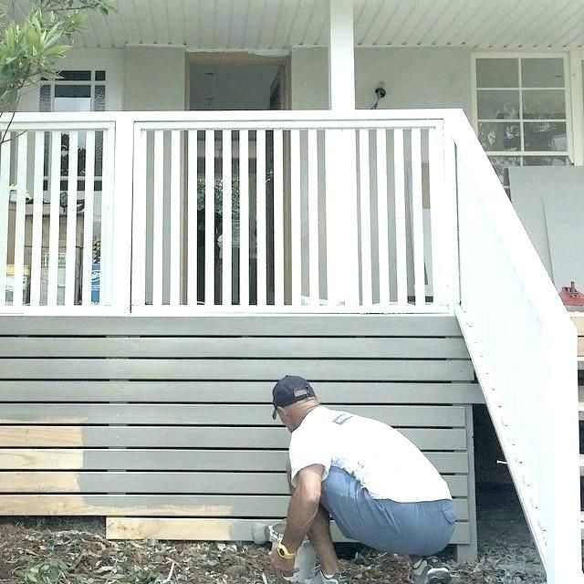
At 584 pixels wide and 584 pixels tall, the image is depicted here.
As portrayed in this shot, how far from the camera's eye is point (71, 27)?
10.4 ft

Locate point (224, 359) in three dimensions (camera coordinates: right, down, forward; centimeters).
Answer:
(-33, 33, 363)

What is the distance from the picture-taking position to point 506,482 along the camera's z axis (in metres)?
5.05

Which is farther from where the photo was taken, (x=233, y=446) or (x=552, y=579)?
(x=233, y=446)

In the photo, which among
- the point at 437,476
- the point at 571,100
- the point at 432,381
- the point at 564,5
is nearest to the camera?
the point at 437,476

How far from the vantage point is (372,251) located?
5711mm

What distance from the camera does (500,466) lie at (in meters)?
4.97

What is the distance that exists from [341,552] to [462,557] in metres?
0.57

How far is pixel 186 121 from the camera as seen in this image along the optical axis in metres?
3.89

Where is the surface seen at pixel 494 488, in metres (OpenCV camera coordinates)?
(1.37, 1.33, 4.99)

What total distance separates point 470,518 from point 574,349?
138 centimetres

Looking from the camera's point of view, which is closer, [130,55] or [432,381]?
[432,381]

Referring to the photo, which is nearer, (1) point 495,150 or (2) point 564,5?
(2) point 564,5

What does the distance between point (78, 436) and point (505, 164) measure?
13.8 feet

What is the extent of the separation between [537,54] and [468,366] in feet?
11.8

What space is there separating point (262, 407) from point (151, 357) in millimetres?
604

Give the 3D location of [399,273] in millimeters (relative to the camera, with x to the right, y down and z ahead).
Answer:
(555, -97, 3824)

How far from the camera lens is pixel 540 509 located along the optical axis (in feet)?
8.61

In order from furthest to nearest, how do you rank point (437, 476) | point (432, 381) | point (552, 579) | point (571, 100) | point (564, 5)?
1. point (571, 100)
2. point (564, 5)
3. point (432, 381)
4. point (437, 476)
5. point (552, 579)

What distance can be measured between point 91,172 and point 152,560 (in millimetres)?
1942

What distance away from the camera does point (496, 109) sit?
20.3 feet

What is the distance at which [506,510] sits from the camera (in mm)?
4535

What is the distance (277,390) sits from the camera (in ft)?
10.3
